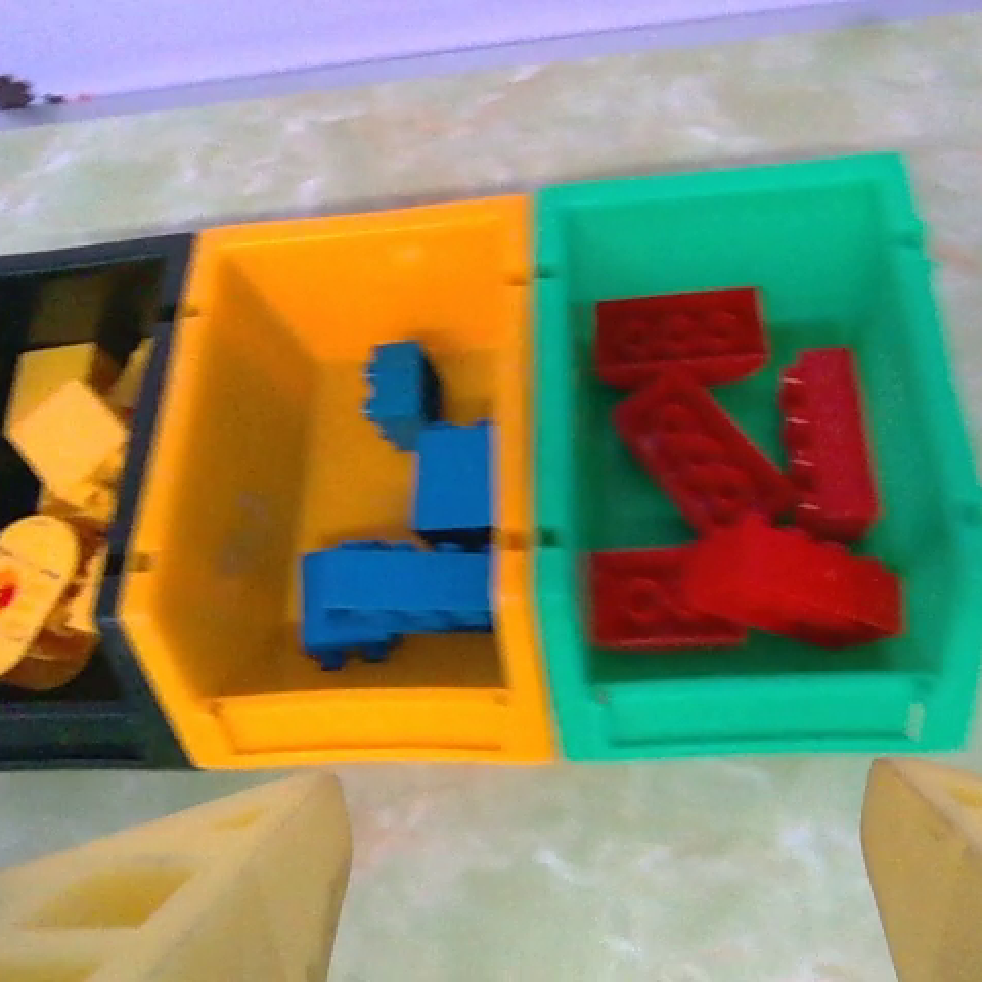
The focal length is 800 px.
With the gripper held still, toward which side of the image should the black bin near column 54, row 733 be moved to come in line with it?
Right

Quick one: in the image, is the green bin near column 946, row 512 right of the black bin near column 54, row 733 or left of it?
Right

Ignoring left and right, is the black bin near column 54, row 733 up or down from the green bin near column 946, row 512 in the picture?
Down

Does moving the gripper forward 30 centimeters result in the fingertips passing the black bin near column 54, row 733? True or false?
True

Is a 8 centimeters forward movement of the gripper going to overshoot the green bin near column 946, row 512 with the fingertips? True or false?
False

